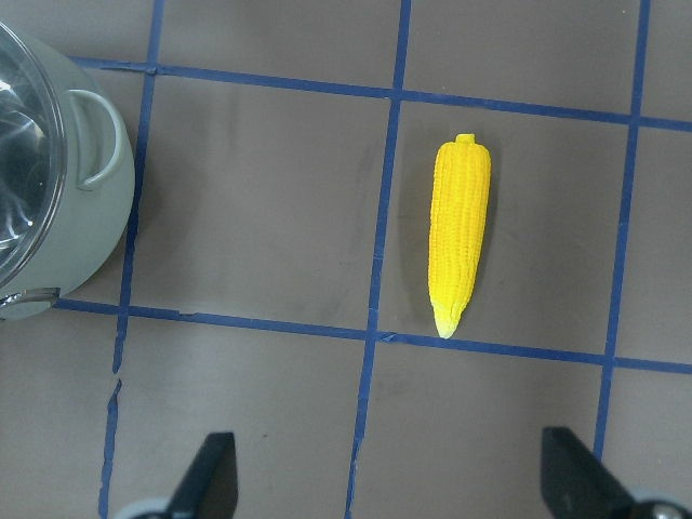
Q: Tell me the distance from the viewpoint to the spot at pixel x=482, y=386. Report lengths in inches. Digits only.
A: 19.7
Q: I need to know: is the spot at pixel x=322, y=108 over 30 inches from the camera?
A: No.
Q: How far into the scene is the spot at pixel x=278, y=465, counting from the camera in inches? Digits only.
A: 19.8
